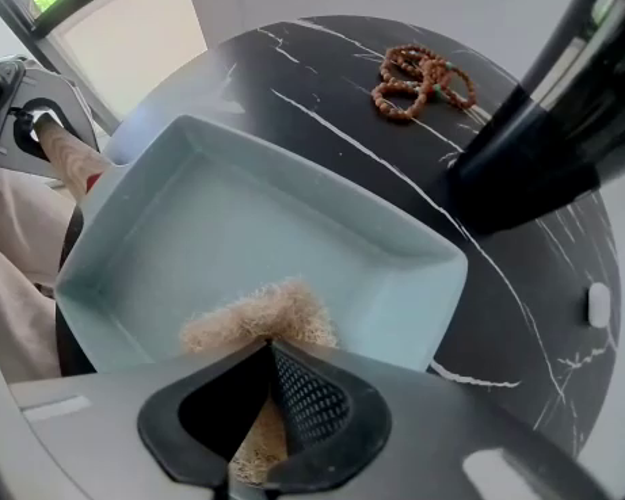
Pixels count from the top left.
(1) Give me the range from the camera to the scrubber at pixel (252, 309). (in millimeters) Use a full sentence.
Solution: The scrubber at pixel (252, 309) has a depth from the camera of 116 mm.
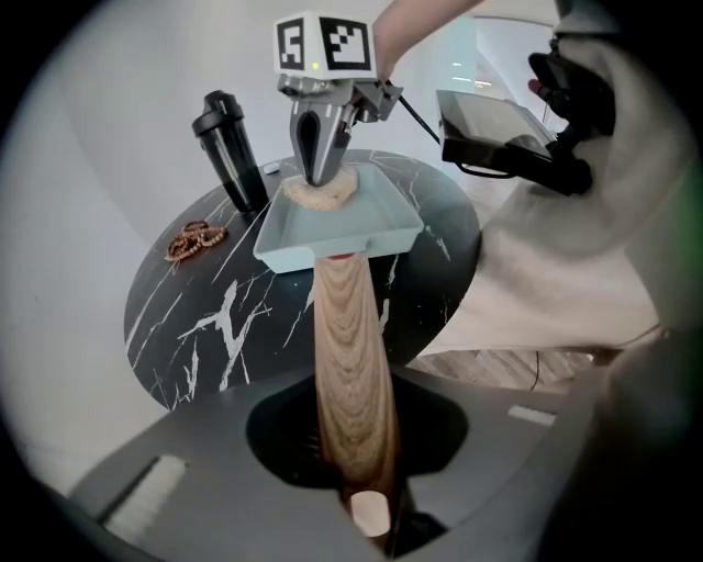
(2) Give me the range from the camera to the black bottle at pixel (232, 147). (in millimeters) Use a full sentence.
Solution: The black bottle at pixel (232, 147) has a depth from the camera of 189 mm.
